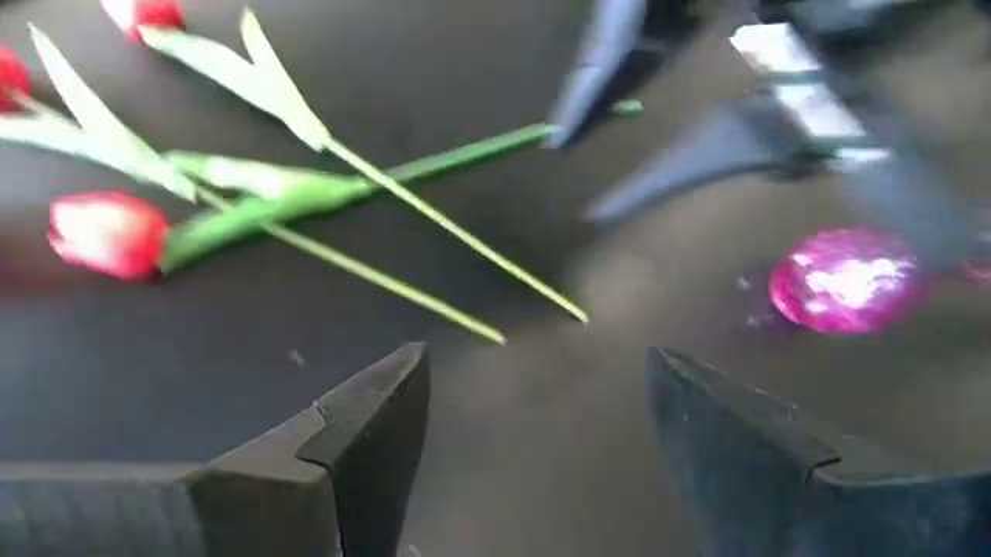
- Would the purple-pink vase have to move leftward in the picture to reach its centre?
= yes
- Which word, left or right, makes 'the purple-pink vase is not to the ___ of the gripper' false from the camera's view?
= right
